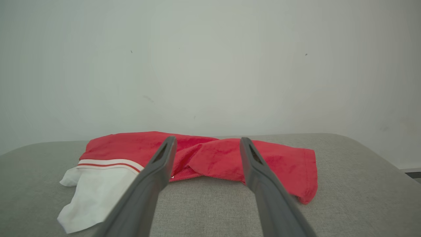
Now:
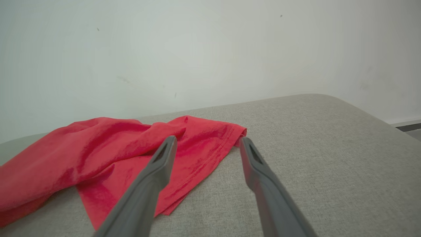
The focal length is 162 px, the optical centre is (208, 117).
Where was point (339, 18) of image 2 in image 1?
[365, 61]
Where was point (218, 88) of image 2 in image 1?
[237, 116]
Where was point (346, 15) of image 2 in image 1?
[372, 59]
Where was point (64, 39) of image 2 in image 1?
[99, 56]
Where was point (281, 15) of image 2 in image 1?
[306, 54]
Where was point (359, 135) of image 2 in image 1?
[383, 192]
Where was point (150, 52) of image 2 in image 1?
[176, 76]
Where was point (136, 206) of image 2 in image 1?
on the gripper
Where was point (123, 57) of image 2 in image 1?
[150, 78]
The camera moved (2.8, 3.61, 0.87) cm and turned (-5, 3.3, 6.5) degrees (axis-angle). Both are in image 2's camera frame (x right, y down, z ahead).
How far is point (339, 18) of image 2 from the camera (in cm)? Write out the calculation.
Same point in image 1: (365, 61)
Lens distortion: too large to triangulate
Depth by eye ≈ 46.8 cm
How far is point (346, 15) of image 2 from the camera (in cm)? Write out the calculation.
Same point in image 1: (372, 59)
Lens distortion: too large to triangulate
Depth by eye ≈ 46.3 cm
